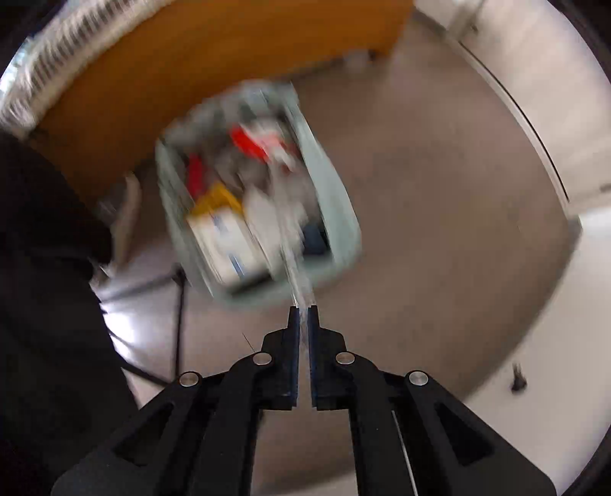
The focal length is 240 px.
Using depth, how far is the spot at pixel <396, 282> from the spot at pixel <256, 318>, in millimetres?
306
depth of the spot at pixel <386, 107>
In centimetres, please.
51.2
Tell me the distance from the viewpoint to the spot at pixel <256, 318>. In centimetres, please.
46.8
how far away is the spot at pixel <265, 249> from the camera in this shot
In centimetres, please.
27.8
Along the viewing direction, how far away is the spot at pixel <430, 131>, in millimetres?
510
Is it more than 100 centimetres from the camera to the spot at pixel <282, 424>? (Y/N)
N
